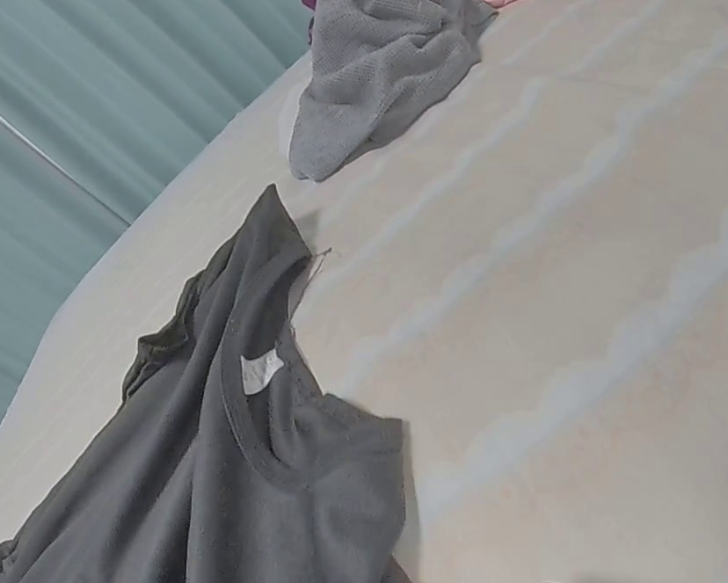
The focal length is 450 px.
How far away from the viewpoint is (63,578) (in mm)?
219

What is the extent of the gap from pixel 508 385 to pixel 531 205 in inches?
3.61

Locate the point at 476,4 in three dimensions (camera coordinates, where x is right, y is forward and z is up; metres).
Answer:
(0.112, 0.412, 0.279)

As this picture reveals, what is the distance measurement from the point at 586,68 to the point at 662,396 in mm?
216

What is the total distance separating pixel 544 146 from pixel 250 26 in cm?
144.4

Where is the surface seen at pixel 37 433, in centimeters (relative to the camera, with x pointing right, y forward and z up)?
(-45.3, 51.4, -18.3)

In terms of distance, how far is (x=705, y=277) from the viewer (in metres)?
0.129

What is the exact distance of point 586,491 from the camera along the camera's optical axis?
11.1 centimetres

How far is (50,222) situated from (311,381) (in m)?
1.725

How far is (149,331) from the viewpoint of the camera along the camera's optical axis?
437 millimetres

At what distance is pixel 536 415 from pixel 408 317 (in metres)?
0.081

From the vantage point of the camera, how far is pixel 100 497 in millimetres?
251

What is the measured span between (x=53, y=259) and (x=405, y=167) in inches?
68.79

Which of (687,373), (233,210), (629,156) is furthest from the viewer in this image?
(233,210)

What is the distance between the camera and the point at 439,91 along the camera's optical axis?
337 mm

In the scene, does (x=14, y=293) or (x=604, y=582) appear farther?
(x=14, y=293)

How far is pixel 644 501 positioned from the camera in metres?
0.099

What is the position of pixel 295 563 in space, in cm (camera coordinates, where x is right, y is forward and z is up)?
(-2.3, 14.0, -9.5)

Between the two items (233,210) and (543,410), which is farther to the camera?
(233,210)

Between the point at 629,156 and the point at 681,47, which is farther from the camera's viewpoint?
the point at 681,47

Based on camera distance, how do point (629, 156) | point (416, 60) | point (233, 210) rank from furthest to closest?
point (233, 210) → point (416, 60) → point (629, 156)

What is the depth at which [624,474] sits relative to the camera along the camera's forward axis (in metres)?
0.107

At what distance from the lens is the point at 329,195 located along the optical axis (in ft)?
1.150
